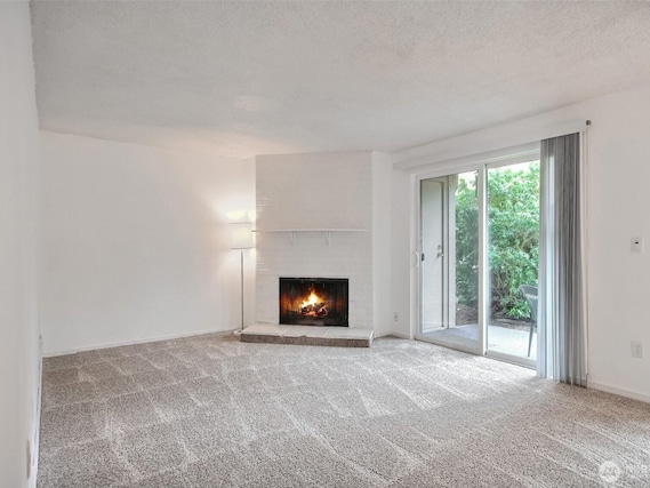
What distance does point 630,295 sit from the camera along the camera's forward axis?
10.3ft

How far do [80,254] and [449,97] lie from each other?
3.99 m

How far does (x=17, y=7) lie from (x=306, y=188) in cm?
392

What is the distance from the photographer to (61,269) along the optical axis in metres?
4.50

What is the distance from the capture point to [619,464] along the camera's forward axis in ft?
7.18

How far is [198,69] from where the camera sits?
9.23 feet

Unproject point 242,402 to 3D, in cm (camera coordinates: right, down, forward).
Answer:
(-59, 115, 310)

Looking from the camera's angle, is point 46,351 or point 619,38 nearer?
point 619,38

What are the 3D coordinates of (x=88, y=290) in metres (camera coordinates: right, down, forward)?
(-2.53, 0.50, 4.65)

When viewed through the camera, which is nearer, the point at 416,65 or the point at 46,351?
the point at 416,65

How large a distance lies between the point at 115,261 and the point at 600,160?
4.82 m

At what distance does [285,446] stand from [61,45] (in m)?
2.62

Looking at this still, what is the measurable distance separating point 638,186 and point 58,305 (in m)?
5.36

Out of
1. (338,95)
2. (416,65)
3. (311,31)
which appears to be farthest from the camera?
(338,95)

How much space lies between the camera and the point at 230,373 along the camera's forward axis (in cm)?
381

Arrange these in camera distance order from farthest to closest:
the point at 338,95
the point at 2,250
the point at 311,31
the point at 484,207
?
1. the point at 484,207
2. the point at 338,95
3. the point at 311,31
4. the point at 2,250

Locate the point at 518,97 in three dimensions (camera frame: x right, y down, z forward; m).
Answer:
(1.52, -1.15, 3.32)

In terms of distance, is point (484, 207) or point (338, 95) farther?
point (484, 207)

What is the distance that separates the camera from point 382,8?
206 cm

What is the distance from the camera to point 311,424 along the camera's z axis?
273 centimetres

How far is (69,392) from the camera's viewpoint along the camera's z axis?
3.35 meters

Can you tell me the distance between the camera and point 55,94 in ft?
11.0

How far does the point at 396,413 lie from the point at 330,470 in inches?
33.5
